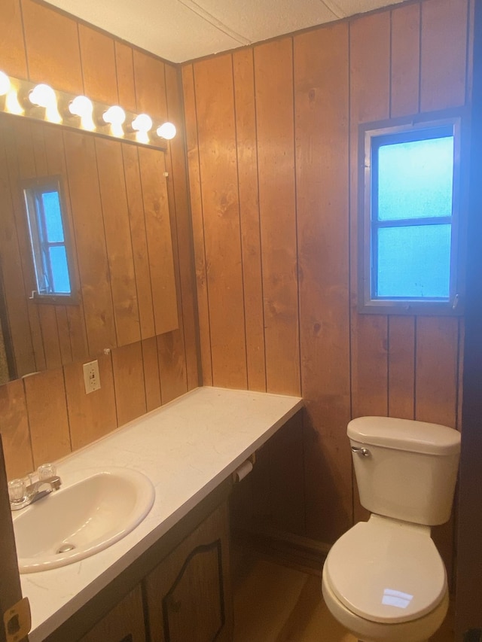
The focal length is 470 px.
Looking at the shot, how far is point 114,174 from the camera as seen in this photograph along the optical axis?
1743mm

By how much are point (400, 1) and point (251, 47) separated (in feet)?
1.93

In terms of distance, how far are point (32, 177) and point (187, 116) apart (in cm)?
90

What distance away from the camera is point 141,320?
1.88 metres

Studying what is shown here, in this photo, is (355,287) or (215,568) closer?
(215,568)

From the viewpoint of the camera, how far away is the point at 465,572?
0.66m

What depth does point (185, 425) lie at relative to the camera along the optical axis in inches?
72.8

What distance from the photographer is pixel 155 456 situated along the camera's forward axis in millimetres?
1597

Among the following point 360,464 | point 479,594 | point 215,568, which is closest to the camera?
point 479,594

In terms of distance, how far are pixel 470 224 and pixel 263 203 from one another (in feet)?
4.93

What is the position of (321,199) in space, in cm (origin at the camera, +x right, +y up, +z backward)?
(32, 49, -188)

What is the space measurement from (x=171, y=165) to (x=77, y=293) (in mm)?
778

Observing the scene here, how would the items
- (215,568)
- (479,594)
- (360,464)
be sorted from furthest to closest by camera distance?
(360,464) → (215,568) → (479,594)

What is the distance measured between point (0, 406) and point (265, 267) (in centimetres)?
116

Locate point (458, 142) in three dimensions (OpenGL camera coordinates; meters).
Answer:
(0.75, 0.61, -1.61)

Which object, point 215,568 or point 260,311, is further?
point 260,311

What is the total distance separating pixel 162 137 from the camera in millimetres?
1945

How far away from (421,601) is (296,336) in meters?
1.04

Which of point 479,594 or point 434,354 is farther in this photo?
point 434,354

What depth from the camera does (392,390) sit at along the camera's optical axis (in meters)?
1.86

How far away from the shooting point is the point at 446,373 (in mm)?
1756

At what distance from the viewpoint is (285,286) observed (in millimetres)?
2012

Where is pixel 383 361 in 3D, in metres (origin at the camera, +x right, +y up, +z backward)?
(0.57, -0.16, -1.86)
